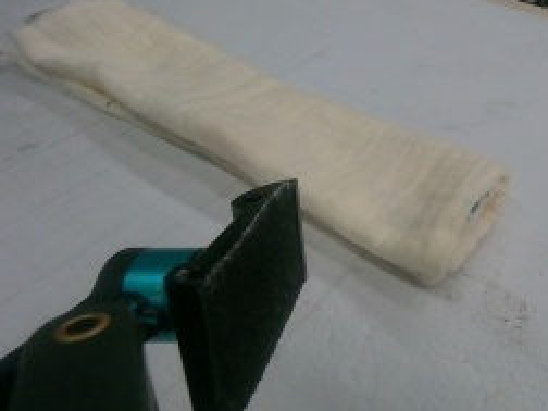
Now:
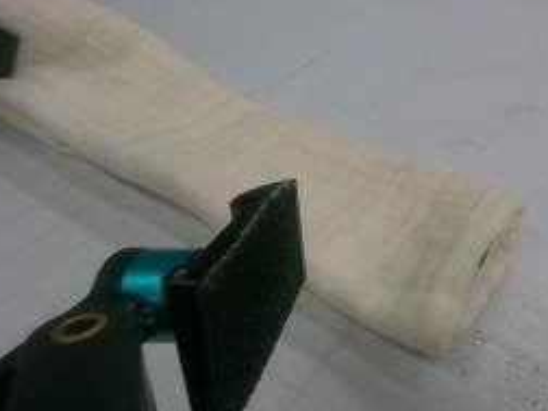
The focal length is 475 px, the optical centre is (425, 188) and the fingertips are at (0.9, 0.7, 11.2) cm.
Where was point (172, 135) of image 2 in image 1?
[215, 100]
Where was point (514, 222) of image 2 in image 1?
[499, 188]
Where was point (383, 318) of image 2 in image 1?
[393, 248]
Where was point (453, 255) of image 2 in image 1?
[451, 203]
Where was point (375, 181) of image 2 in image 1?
[385, 149]
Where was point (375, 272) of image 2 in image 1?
[386, 217]
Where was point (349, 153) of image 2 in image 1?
[364, 127]
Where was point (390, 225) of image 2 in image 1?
[398, 183]
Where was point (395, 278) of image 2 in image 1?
[402, 221]
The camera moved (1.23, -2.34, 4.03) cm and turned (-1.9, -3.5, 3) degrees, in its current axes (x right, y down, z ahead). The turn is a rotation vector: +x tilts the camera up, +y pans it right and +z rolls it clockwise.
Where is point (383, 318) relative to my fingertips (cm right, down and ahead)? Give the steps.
In image 1: (393, 248)
Lens distortion: small
Corrected for the turn = (393, 248) rotated by (1.9, 3.5, -3) degrees = (425, 233)
Parallax in y = 233 - 318 = -85 px
Pixels from centre = 233 - 188 = 45 px
Depth = (focal length · move down - pixels from centre · move ahead) / parallax = (475 · (-2.34) - 45 · 4.03) / (-85) = (-1111.5 - 181.35) / (-85) = -1292.85 / (-85) = 15.2 cm
Right of the camera = (x - centre x) · depth / focal length = (383 - 425) · 15.2 / 475 = -1.3 cm
Down from the camera = (y - centre y) · depth / focal length = (318 - 188) · 15.2 / 475 = 4.2 cm
Offset = (right, down, depth) - fingertips = (-1.3, 4.2, 15.2) - (0.9, 0.7, 11.2) = (-2.2, 3.5, 4.0) cm
Is that point where the fingertips would close? no
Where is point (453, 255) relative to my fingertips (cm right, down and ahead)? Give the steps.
In image 1: (451, 203)
Lens distortion: small
Corrected for the turn = (451, 203) rotated by (1.9, 3.5, -3) degrees = (481, 185)
Parallax in y = 185 - 255 = -70 px
Pixels from centre = 185 - 188 = -3 px
Depth = (focal length · move down - pixels from centre · move ahead) / parallax = (475 · (-2.34) - (-3) · 4.03) / (-70) = (-1111.5 - (-12.09)) / (-70) = -1099.41 / (-70) = 15.7 cm
Right of the camera = (x - centre x) · depth / focal length = (453 - 425) · 15.7 / 475 = 0.9 cm
Down from the camera = (y - centre y) · depth / focal length = (255 - 188) · 15.7 / 475 = 2.2 cm
Offset = (right, down, depth) - fingertips = (0.9, 2.2, 15.7) - (0.9, 0.7, 11.2) = (0.0, 1.5, 4.5) cm
Is that point where the fingertips would close? no
